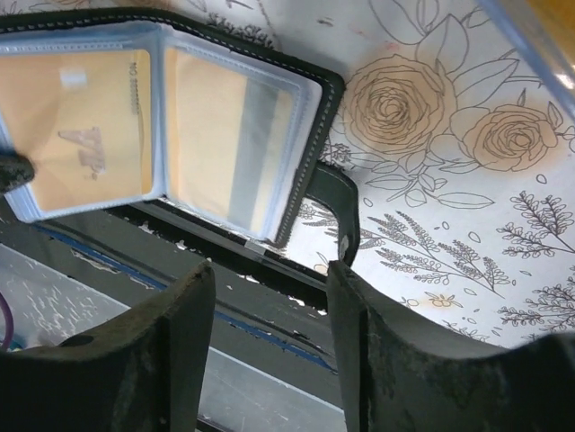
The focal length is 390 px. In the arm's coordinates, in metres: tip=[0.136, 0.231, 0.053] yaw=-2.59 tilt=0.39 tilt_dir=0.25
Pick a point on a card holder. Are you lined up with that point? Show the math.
Card holder: at (243, 184)
Spot straight below the gripper: (306, 196)
Error right in the picture ≈ -0.029 m
Error up in the picture ≈ 0.002 m
Picture right, in the arm's axes = (cos(yaw), sin(yaw)) = (cos(-2.59), sin(-2.59)) = (-0.852, -0.524)
Picture up, in the arm's axes = (-sin(yaw), cos(yaw)) = (0.524, -0.852)
Move = error right × picture right + error up × picture up = -0.029 × (-0.852, -0.524) + 0.002 × (0.524, -0.852) = (0.026, 0.013) m
Goal = tip + move = (0.136, 0.231) + (0.026, 0.013) = (0.162, 0.244) m
Length of the move = √(0.026² + 0.013²) = 0.029 m
Lined up (within 0.02 m)? 0.029 ≥ 0.02, so no
